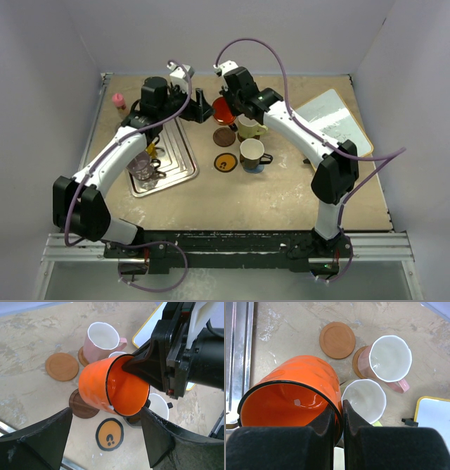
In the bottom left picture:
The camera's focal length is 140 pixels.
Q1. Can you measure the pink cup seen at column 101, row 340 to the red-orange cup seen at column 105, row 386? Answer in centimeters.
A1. 27.1

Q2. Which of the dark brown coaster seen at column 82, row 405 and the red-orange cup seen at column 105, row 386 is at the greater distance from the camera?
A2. dark brown coaster

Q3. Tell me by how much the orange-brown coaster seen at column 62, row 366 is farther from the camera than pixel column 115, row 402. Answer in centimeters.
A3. 15.4

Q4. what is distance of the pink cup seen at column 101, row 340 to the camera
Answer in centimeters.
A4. 39.7

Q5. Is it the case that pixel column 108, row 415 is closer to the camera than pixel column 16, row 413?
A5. no

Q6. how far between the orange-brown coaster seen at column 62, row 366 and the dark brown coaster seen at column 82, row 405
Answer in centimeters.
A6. 12.6

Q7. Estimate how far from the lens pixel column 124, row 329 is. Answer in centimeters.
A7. 53.8

